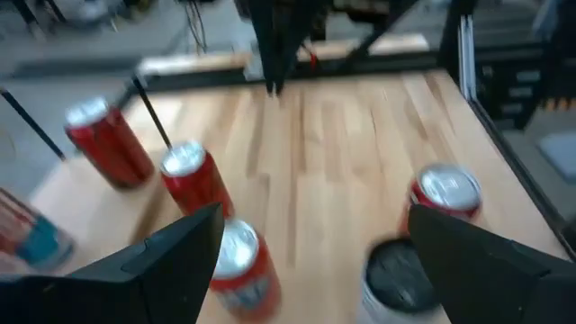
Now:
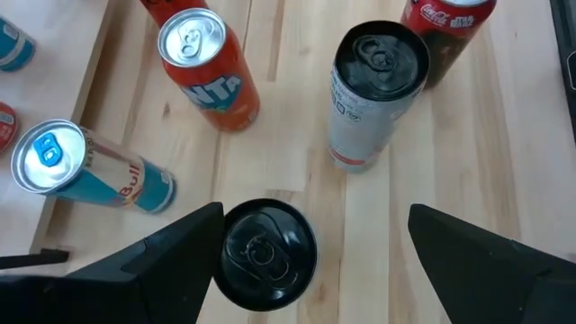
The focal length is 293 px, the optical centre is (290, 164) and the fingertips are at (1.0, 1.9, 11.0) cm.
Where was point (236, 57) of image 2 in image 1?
[265, 261]
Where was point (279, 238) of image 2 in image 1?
out of view
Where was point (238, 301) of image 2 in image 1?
out of view
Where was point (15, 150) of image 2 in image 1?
out of view
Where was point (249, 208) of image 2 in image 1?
out of view
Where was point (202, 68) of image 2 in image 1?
[238, 278]
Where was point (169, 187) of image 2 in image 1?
out of view
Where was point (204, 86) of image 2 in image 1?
[237, 292]
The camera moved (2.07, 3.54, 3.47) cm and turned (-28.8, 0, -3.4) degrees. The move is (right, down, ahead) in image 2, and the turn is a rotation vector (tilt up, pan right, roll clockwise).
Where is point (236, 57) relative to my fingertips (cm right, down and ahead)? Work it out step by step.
In image 1: (265, 261)
Lens distortion: small
With the camera's turn undone = (265, 261) rotated by (28.8, 0, 3.4) degrees = (265, 108)
Parallax in y = 108 - 57 = 51 px
Pixels from centre = 108 - 164 = -56 px
Depth = (focal length * move down - pixels from centre * move ahead) / parallax = (293 * 3.54 - (-56) * 3.47) / 51 = (1037.22 - (-194.32)) / 51 = 1231.54 / 51 = 24.1 cm
Right of the camera = (x - centre x) * depth / focal length = (236 - 290) * 24.1 / 293 = -4.4 cm
Down from the camera = (y - centre y) * depth / focal length = (57 - 164) * 24.1 / 293 = -8.8 cm
Offset = (right, down, depth) - fingertips = (-4.4, -8.8, 24.1) - (1.0, 1.9, 11.0) = (-5.4, -10.7, 13.1) cm
Between the fingers? no
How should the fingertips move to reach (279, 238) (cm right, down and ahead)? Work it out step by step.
In image 1: out of view, so can't triangulate
Estimated depth ~ 14.4 cm
Right of the camera = (x - centre x) * depth / focal length = (279 - 290) * 14.4 / 293 = -0.5 cm
Down from the camera = (y - centre y) * depth / focal length = (238 - 164) * 14.4 / 293 = 3.6 cm
Offset = (right, down, depth) - fingertips = (-0.5, 3.6, 14.4) - (1.0, 1.9, 11.0) = (-1.5, 1.7, 3.4) cm
Between the fingers? no
